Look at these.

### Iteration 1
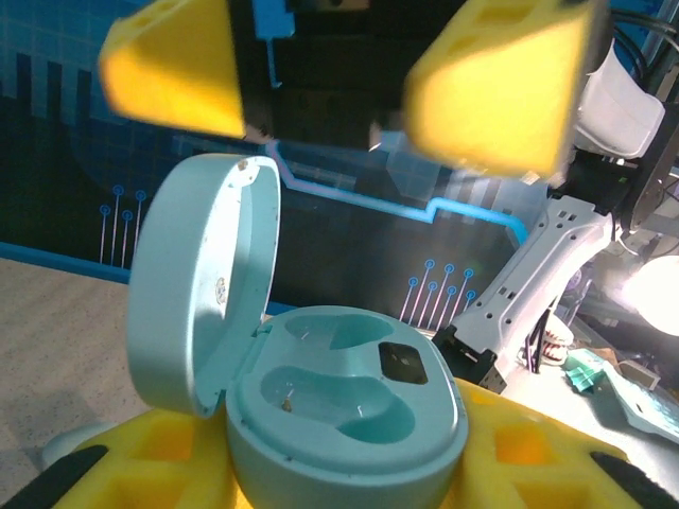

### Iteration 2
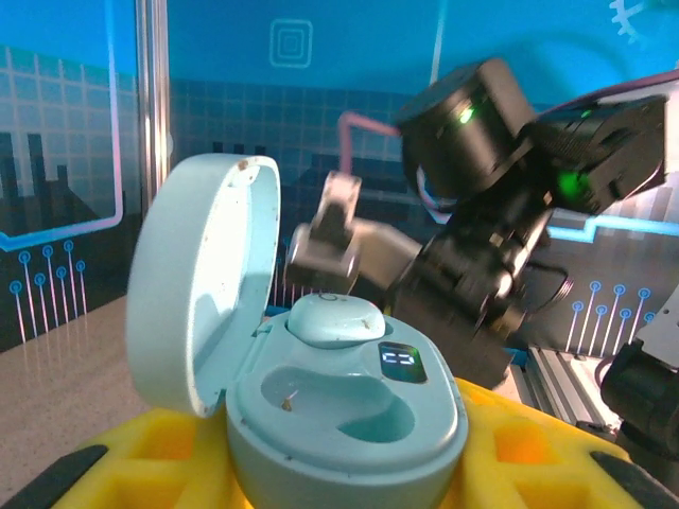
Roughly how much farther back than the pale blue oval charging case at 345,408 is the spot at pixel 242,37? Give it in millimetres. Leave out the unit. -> 646
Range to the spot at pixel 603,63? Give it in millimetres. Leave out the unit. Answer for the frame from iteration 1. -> 276
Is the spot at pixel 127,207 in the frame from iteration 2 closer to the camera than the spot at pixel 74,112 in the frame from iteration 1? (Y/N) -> N
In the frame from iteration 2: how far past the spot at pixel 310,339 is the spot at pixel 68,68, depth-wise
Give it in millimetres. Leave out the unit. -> 527
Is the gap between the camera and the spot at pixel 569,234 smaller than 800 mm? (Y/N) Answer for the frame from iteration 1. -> Y
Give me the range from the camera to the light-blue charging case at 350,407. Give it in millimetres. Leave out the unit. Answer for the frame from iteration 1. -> 70
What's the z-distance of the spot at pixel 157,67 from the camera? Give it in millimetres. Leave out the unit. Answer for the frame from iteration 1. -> 131
